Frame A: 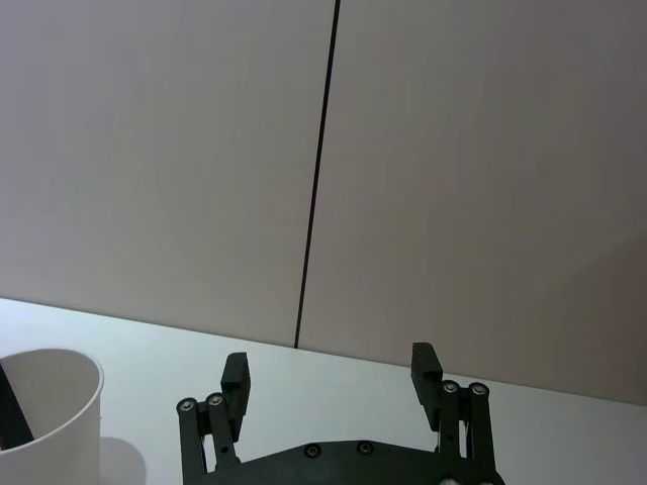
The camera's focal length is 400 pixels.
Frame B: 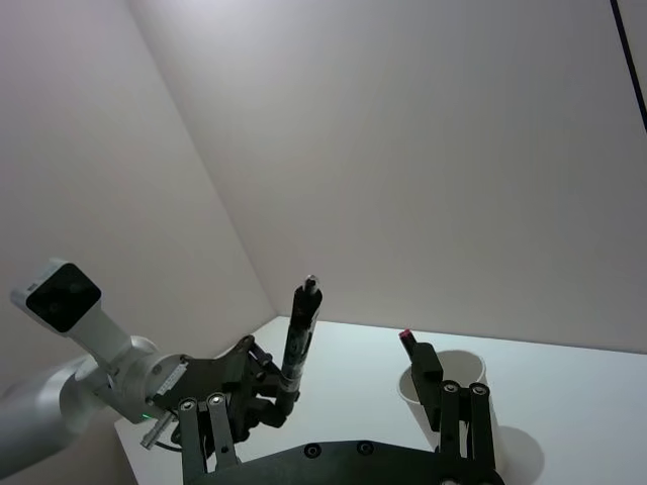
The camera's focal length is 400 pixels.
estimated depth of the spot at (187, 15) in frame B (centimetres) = 90.5
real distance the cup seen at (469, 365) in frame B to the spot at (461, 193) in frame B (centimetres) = 27.9
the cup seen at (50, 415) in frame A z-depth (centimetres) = 31.7
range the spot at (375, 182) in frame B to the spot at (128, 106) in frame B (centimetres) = 60.8
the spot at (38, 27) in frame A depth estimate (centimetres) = 41.4
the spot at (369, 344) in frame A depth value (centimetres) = 55.1
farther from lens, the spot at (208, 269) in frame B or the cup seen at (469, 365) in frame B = spot at (208, 269) in frame B
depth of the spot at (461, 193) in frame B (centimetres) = 61.2
